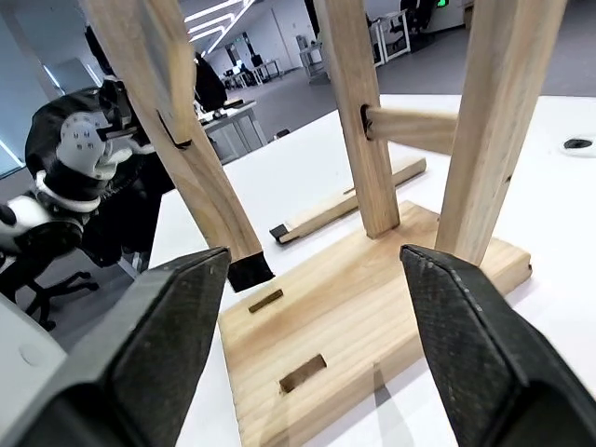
depth from camera for the surface at (358,427)
[centimetres] Tell me briefly.
17.9 cm, roughly.
For this image, determine the depth of the surface at (407,237). [centimetres] Tell me briefly.
27.3 cm or so.
Need to know the nearer one: the surface at (64,147) or the surface at (426,271). Tell me briefly.
Should be the surface at (426,271).
camera to the surface at (307,229) longer than camera to the surface at (348,426)? Write 1 for yes and 0 for no.
1
what depth is the surface at (304,277) at
[centimetres] Tell me briefly.
About 27.8 cm.
